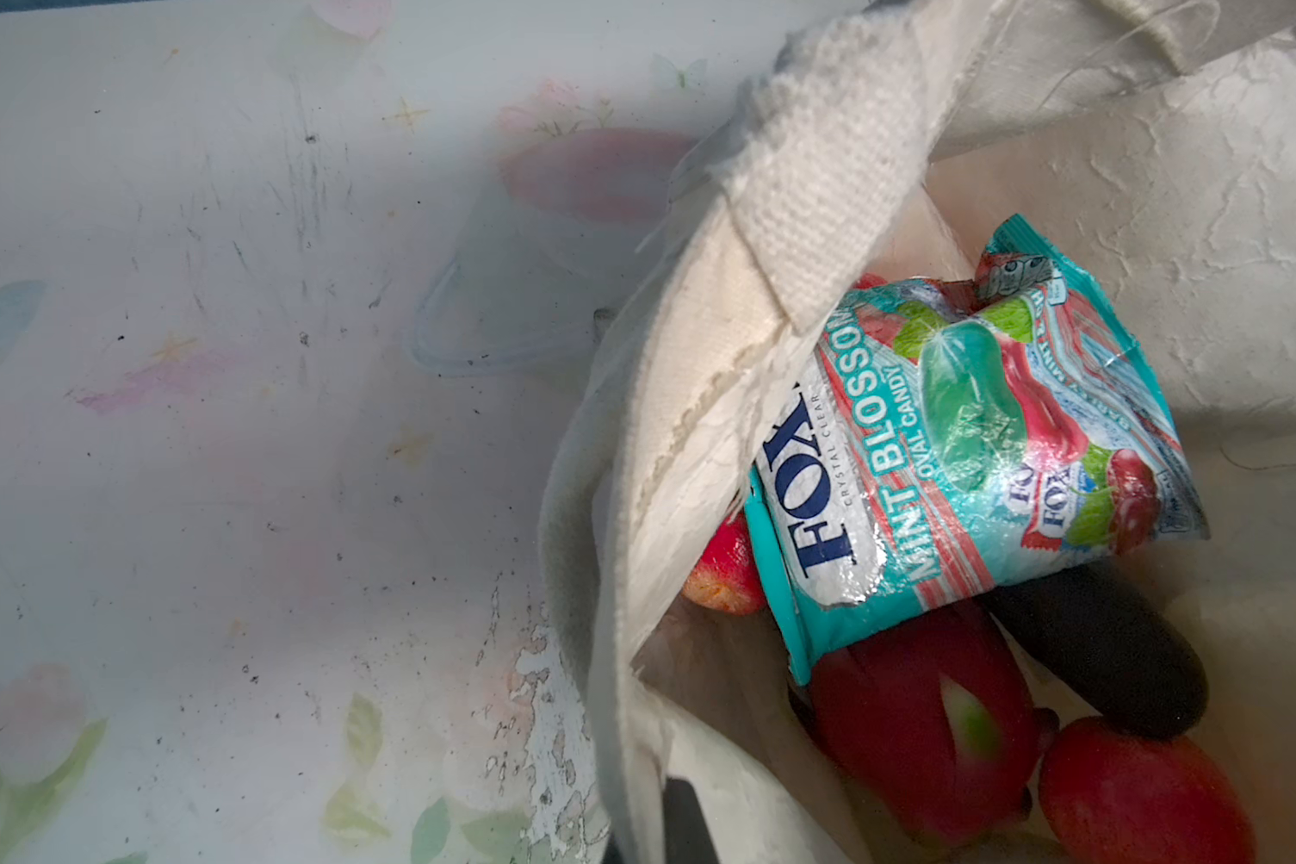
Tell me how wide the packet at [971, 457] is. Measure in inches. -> I'd estimate 5.5 in.
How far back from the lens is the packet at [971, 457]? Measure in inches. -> It's about 7.0 in away.
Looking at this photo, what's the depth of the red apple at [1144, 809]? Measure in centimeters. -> 17.8 cm.
